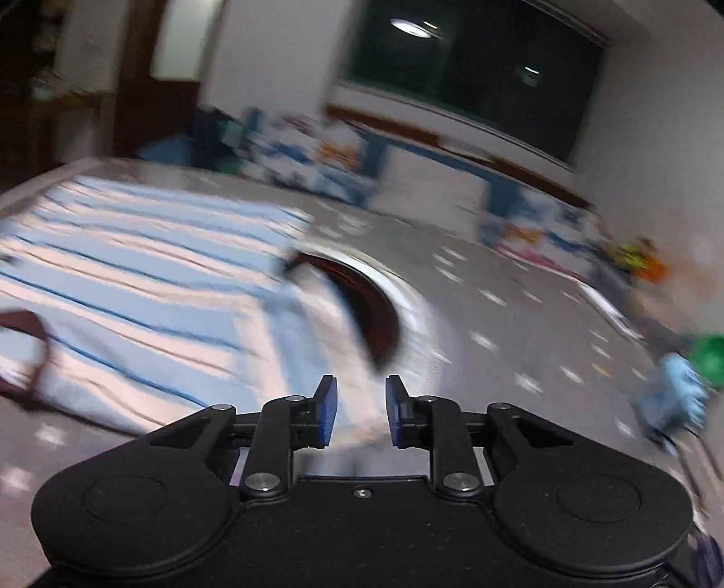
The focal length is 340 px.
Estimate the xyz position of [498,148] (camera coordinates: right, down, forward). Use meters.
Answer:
(1.024, -1.187, 2.226)

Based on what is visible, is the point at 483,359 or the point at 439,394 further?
the point at 483,359

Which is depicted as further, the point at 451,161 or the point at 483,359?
the point at 451,161

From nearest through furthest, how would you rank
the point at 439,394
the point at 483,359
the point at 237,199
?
the point at 439,394, the point at 483,359, the point at 237,199

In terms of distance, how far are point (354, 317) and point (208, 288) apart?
0.136 metres

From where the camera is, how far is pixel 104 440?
146 millimetres

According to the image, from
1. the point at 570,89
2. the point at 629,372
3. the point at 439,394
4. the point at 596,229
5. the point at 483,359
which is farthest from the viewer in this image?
the point at 570,89

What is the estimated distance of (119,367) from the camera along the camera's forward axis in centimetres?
18.6

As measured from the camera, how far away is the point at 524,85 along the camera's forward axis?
203.2 centimetres

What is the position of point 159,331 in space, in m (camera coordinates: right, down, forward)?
(-0.155, 0.020, 0.224)

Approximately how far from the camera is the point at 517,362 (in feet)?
1.030

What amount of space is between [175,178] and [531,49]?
277.8 centimetres

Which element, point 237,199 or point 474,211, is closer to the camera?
point 237,199

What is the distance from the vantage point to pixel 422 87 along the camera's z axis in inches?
84.75

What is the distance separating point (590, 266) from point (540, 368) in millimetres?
1698

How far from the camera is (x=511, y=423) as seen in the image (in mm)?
79

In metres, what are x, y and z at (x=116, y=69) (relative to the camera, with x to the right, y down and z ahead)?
(-1.745, -1.668, 1.465)

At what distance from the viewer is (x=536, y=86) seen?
201.3 cm

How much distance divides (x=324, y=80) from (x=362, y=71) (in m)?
0.664

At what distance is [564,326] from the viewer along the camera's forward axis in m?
0.409

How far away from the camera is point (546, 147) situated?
7.451ft

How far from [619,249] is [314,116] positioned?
183.3 cm

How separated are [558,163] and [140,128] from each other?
333.3 cm
